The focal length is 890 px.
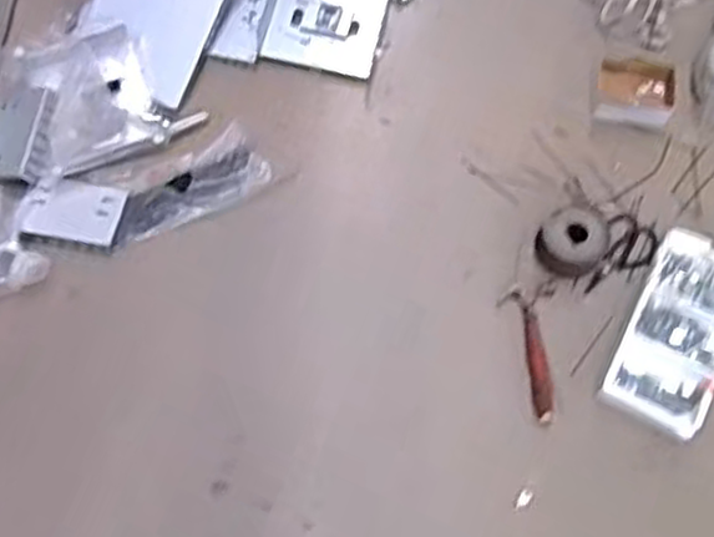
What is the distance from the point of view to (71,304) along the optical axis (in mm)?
1494

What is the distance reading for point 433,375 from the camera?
1.511m

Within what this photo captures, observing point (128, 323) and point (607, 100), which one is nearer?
point (128, 323)

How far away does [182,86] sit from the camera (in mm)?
1628

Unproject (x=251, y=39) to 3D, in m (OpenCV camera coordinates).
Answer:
(-0.200, -0.433, 1.661)

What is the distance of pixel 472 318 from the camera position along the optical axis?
60.56 inches

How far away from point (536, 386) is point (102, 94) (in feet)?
2.993

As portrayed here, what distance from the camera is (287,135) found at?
1628 millimetres

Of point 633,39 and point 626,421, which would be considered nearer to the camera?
point 626,421

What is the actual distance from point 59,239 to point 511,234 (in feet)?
2.577

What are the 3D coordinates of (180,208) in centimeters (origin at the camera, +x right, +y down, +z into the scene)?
(-31.3, -10.6, 155.1)

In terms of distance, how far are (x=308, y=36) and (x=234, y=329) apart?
1.896 ft

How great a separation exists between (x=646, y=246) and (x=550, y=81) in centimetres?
34.9

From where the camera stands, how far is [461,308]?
1544 millimetres

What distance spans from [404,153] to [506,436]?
531 mm

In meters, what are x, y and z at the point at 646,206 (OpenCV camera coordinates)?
(0.515, -0.112, 1.627)

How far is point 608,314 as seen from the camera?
4.992ft

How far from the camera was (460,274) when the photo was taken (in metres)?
1.561

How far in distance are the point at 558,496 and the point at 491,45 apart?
0.827m

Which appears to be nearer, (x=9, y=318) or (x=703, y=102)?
(x=9, y=318)

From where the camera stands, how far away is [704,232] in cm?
156.1
